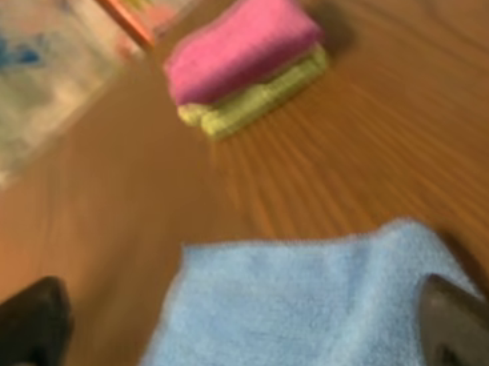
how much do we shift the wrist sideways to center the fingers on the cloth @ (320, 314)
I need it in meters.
right: 0.047 m
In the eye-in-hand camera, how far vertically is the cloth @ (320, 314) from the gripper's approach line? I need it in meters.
down: 0.116 m
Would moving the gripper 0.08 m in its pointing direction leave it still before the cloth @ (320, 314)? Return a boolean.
true
